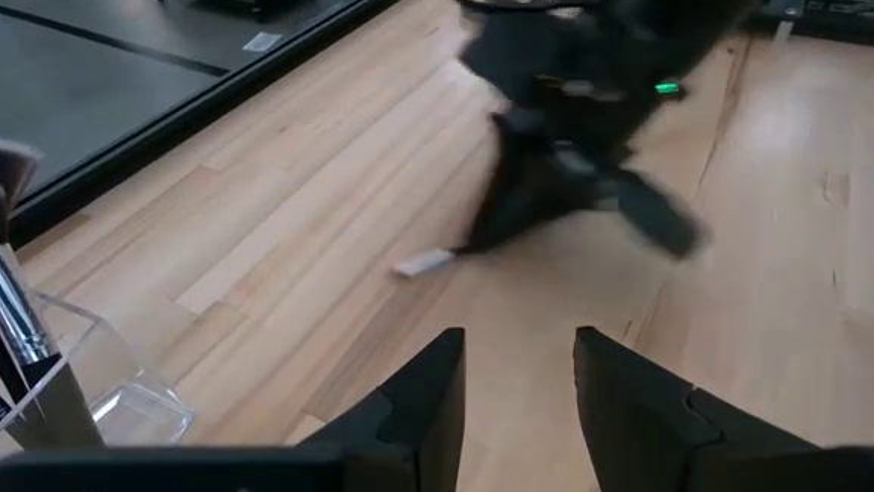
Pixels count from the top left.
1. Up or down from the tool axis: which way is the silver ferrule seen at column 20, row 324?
Move down.
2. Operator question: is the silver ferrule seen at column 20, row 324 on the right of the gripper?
No
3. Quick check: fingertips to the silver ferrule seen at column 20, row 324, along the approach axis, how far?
That'd be 69 millimeters.
